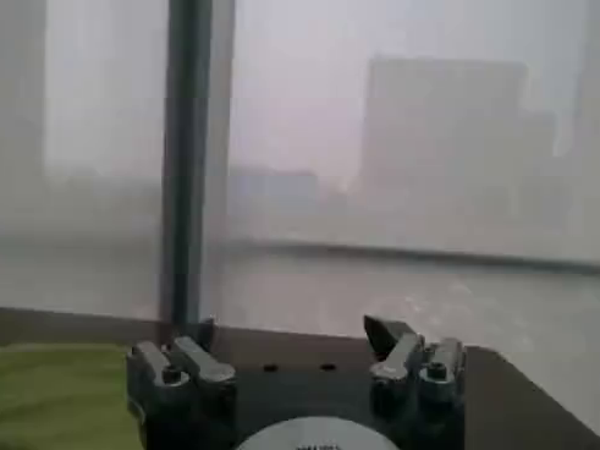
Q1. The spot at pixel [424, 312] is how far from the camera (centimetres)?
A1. 72.9 centimetres

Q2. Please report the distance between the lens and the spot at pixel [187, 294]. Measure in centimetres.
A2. 75.8 centimetres

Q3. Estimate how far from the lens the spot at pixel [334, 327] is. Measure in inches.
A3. 29.4 inches

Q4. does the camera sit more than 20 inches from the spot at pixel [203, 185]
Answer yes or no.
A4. Yes

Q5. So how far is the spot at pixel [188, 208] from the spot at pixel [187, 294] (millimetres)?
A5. 166 millimetres

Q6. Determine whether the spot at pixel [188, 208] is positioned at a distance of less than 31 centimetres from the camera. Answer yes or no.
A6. No

